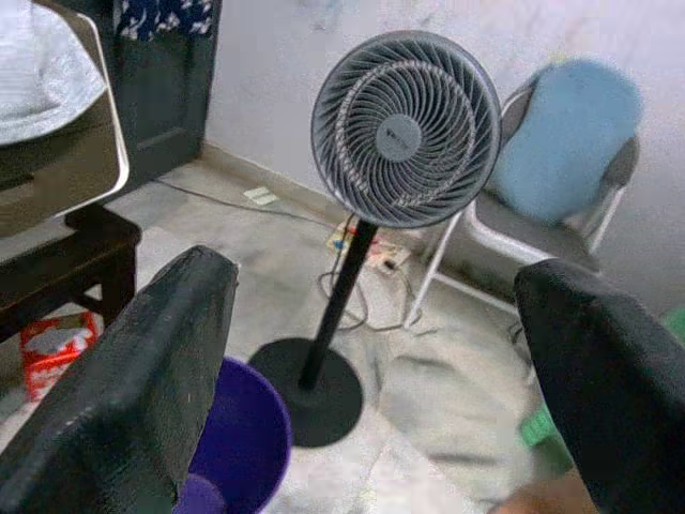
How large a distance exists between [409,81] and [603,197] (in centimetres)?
99.4

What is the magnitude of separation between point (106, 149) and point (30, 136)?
12.6cm

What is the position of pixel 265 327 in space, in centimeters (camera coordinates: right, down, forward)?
(-19.9, 18.8, 113.6)

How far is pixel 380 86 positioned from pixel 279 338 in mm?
734

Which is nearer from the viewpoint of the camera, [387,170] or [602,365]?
[602,365]

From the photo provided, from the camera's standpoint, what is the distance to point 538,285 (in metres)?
0.091

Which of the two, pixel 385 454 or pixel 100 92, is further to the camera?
pixel 385 454

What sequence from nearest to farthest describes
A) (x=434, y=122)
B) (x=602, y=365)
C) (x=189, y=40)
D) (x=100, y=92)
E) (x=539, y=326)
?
(x=602, y=365)
(x=539, y=326)
(x=100, y=92)
(x=434, y=122)
(x=189, y=40)

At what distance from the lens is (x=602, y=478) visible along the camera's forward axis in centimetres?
7.2

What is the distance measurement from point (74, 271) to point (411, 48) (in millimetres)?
516

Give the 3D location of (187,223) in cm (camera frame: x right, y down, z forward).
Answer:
(-48.5, -10.0, 136.5)

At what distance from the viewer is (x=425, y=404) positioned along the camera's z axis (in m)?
1.088

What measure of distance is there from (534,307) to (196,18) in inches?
54.11

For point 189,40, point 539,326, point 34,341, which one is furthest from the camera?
point 189,40

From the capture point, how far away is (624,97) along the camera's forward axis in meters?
1.186

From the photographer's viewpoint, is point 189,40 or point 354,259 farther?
point 189,40

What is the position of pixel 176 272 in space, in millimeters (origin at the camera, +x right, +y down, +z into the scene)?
(-31, 3, 81)

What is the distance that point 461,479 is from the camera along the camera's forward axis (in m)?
0.958

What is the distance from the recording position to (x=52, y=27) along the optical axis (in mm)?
424

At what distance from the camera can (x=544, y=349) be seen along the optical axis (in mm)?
89

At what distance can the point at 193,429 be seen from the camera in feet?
0.254

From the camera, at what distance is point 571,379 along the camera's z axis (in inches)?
3.08

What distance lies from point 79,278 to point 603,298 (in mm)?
638
